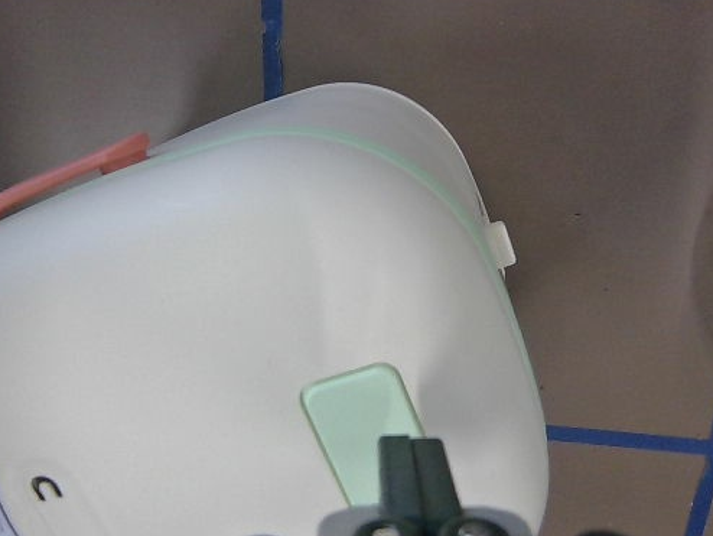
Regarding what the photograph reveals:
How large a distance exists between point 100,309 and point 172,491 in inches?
2.13

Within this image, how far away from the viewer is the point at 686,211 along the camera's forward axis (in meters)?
0.318

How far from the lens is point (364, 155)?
0.545 ft

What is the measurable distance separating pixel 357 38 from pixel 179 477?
211mm

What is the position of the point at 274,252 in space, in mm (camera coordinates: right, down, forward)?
(-19, -4, 158)

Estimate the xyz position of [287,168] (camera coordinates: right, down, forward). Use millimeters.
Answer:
(-17, -24, 161)

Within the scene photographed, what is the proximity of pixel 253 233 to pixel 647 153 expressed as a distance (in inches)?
8.90

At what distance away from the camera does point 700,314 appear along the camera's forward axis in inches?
13.28

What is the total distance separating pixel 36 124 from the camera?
34.7 cm

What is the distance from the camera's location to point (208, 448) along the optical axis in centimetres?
17.6

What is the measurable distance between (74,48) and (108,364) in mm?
220

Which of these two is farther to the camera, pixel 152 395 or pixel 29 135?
pixel 29 135

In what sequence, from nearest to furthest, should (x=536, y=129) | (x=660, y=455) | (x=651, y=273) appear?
(x=536, y=129)
(x=651, y=273)
(x=660, y=455)

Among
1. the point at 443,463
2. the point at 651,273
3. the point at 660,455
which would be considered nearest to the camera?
the point at 443,463

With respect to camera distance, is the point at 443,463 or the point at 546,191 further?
the point at 546,191

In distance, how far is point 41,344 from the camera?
0.172m

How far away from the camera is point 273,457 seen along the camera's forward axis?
0.174 m

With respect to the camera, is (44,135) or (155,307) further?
(44,135)

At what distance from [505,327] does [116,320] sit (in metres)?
0.099

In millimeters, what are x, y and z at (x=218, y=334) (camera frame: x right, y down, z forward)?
(-34, 16, 164)

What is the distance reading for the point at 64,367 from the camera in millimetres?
173

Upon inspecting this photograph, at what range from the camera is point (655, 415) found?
0.364m

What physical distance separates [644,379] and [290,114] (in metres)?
0.251
